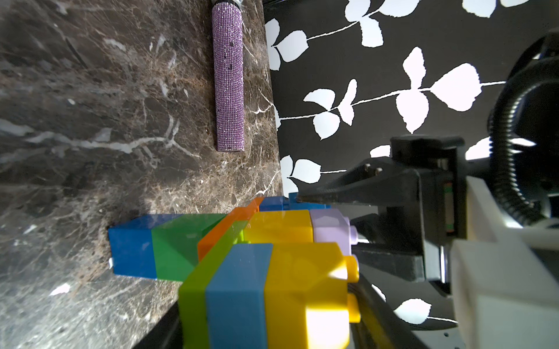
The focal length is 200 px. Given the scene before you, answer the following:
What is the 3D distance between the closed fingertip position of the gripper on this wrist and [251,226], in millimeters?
28

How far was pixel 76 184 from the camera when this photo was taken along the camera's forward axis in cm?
12.2

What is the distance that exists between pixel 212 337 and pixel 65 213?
0.394ft

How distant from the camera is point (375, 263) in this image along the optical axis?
138 millimetres

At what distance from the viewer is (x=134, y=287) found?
152mm

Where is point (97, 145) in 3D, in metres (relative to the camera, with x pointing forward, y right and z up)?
(0.135, -0.122, 0.015)

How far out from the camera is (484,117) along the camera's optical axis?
1.615 feet

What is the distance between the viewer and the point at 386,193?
0.428 ft

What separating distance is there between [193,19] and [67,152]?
0.209 metres

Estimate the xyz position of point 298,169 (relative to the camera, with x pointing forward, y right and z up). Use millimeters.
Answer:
(650, 79, -2)

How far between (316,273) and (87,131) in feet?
0.530

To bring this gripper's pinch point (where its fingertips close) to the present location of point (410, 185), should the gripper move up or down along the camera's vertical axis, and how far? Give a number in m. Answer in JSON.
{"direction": "up", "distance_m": 0.041}

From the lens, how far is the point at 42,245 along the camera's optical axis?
10.6cm

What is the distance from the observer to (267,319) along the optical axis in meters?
0.062

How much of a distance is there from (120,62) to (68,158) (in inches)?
3.16

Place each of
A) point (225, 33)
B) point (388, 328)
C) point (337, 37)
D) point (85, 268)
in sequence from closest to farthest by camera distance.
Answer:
point (388, 328)
point (85, 268)
point (225, 33)
point (337, 37)

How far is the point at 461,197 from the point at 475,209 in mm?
17

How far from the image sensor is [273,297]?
0.200ft

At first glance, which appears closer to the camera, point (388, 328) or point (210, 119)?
point (388, 328)

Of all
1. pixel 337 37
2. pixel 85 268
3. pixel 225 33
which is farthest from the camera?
pixel 337 37

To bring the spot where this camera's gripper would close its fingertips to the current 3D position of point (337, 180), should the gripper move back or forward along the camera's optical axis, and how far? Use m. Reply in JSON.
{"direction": "forward", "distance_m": 0.073}

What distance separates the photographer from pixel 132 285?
150 millimetres

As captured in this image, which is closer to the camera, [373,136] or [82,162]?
[82,162]

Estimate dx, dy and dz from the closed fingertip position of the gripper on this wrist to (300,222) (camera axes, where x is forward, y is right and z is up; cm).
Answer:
(1.4, 1.5, 2.3)

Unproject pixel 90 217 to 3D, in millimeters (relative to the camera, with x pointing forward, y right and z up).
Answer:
(128, -120, -30)

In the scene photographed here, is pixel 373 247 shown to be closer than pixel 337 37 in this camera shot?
Yes

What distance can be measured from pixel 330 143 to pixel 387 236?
1.585 feet
